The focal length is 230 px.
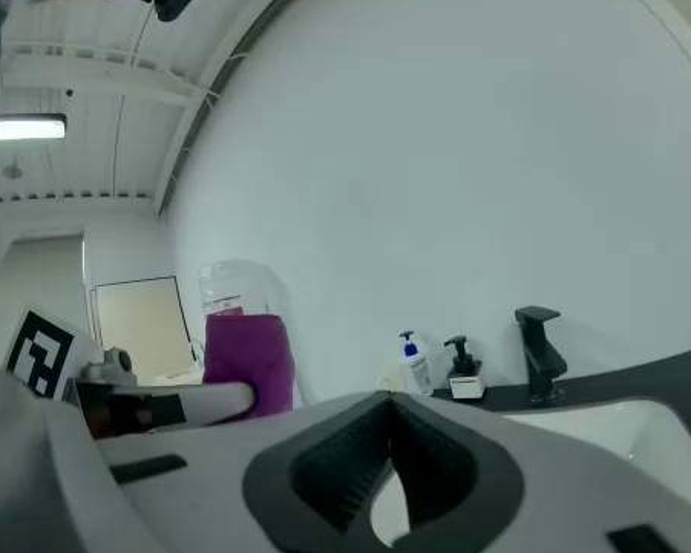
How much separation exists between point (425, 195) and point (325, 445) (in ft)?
1.801

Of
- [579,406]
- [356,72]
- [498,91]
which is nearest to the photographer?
[579,406]

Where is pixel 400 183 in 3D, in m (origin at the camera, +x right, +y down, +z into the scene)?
(0.135, -0.239, 0.552)

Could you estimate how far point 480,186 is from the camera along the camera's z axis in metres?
0.427

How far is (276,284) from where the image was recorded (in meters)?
0.941

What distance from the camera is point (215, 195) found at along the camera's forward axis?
52.62 inches

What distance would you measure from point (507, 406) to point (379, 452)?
447 mm

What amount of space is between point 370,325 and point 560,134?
2.167 ft

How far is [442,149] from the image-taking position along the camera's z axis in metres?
0.472

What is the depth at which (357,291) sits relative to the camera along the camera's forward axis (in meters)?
0.674

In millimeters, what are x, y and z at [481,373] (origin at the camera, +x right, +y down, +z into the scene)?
(307, 226, 449)

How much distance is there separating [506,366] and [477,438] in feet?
1.663

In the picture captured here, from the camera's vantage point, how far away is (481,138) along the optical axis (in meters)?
0.408

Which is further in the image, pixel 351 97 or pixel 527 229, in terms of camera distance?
pixel 351 97

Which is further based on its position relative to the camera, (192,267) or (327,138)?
(192,267)

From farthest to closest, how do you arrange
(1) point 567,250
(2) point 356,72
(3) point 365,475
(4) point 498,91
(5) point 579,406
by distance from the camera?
(2) point 356,72
(4) point 498,91
(1) point 567,250
(5) point 579,406
(3) point 365,475

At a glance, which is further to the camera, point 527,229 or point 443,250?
point 443,250

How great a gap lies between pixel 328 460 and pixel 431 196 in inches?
21.49

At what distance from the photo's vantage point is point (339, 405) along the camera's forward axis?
9.2 centimetres

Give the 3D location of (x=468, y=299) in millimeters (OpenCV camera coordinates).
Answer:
(273, 52, 471)

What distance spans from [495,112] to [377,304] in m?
0.559

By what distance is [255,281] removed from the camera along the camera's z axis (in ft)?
3.109

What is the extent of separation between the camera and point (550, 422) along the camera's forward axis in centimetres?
28.3
